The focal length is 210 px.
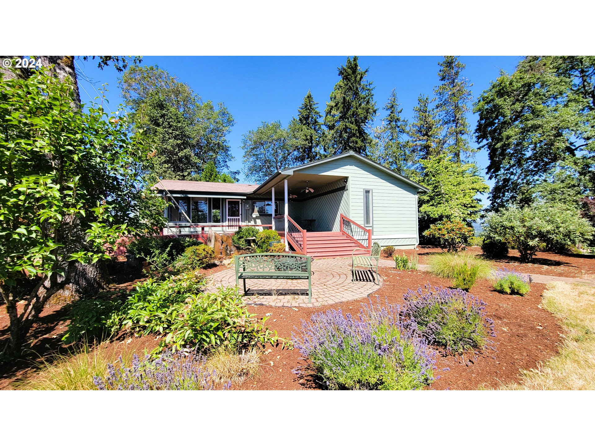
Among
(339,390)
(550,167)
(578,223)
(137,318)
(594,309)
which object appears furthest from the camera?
(550,167)

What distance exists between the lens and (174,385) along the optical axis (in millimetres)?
1960

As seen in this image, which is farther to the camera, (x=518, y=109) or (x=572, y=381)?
(x=518, y=109)

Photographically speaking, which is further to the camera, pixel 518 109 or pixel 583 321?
pixel 518 109

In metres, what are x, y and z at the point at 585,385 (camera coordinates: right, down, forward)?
(3.08, 1.73, 2.21)

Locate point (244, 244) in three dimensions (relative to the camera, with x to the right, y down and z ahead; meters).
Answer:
(-2.77, 1.14, 10.80)

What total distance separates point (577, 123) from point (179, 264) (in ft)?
67.5

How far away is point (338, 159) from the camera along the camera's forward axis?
1167 cm

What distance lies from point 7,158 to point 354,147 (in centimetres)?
2568

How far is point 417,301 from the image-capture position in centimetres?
340

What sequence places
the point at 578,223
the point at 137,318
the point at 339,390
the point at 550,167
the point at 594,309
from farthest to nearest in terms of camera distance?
the point at 550,167 → the point at 578,223 → the point at 594,309 → the point at 137,318 → the point at 339,390

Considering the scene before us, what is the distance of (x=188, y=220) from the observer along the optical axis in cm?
1464

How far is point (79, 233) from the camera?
3.25m

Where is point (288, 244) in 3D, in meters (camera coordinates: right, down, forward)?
(-0.49, 1.21, 11.43)

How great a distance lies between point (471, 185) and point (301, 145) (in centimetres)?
1939

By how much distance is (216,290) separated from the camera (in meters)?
4.87

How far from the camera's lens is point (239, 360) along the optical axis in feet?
7.88

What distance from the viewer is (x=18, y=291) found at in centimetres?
361

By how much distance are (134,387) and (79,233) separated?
264 cm

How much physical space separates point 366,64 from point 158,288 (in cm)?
2991

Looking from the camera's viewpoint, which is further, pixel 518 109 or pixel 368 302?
pixel 518 109

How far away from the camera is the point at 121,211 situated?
3.57m

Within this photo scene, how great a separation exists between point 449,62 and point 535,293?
25193 mm
